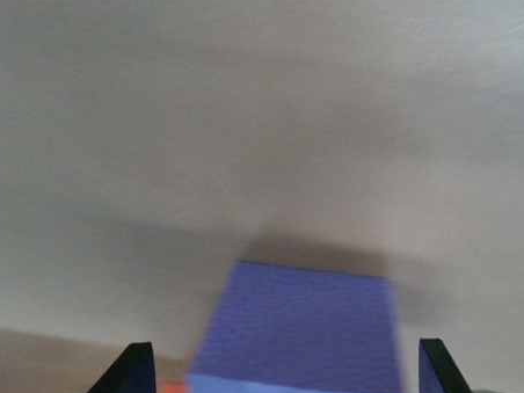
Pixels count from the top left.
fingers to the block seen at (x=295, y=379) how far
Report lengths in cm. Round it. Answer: 5
